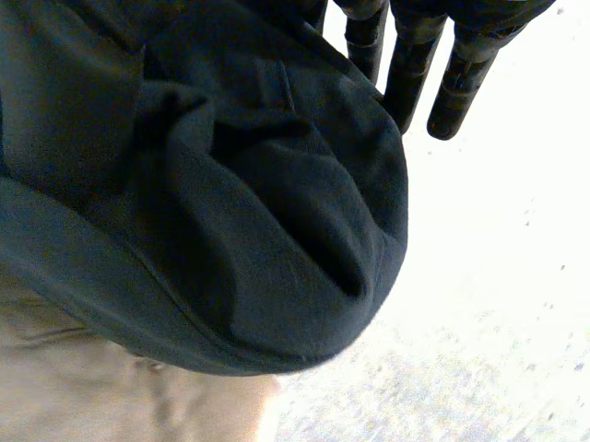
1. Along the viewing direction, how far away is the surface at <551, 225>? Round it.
62 centimeters
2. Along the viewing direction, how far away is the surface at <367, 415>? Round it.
61 centimeters
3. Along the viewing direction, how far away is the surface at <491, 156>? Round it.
61 centimeters
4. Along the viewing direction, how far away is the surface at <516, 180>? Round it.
61 centimeters
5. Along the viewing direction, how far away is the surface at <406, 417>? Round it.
62 centimeters
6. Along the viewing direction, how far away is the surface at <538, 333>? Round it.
62 centimeters
